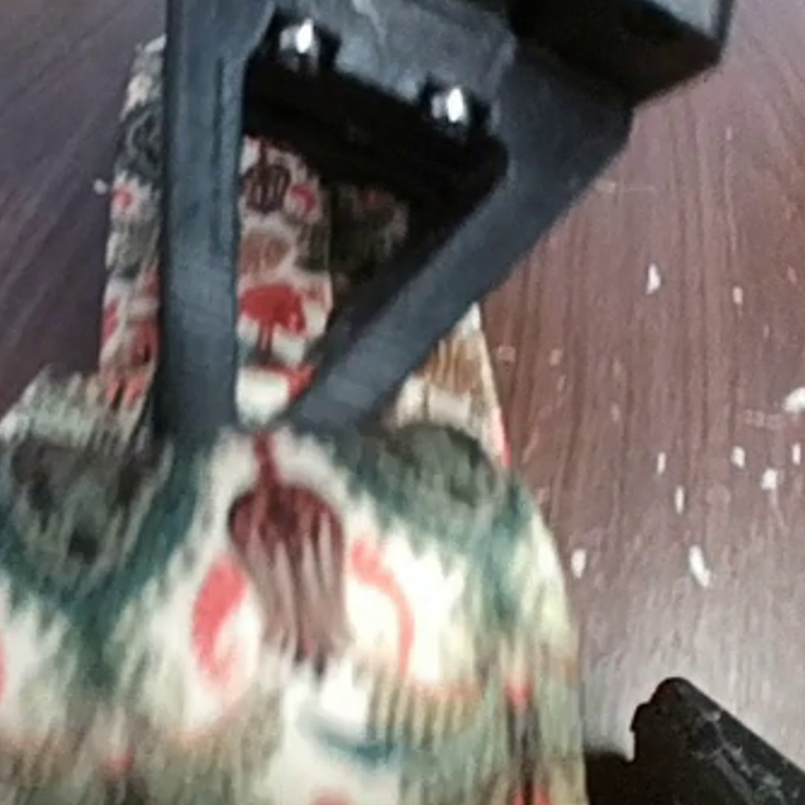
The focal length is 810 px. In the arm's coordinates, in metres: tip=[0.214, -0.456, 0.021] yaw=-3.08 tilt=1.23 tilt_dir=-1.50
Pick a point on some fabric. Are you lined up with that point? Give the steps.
Fabric: at (275, 647)
Spot straight below the gripper: (308, 737)
Offset right in the picture ~ -0.002 m
Offset up in the picture ~ -0.004 m
Picture right, in the arm's axes = (cos(yaw), sin(yaw)) = (cos(-3.08), sin(-3.08)) = (-0.998, -0.062)
Picture up, in the arm's axes = (-sin(yaw), cos(yaw)) = (0.062, -0.998)
Move = offset right * picture right + offset up * picture up = -0.002 * (-0.998, -0.062) + (-0.004) * (0.062, -0.998) = (0.002, 0.004) m
Target = tip + move = (0.214, -0.456) + (0.002, 0.004) = (0.216, -0.452) m
Distance to move = sqrt(0.002**2 + 0.004**2) = 0.004 m
Lined up (within 0.02 m)? 0.004 < 0.02, so yes
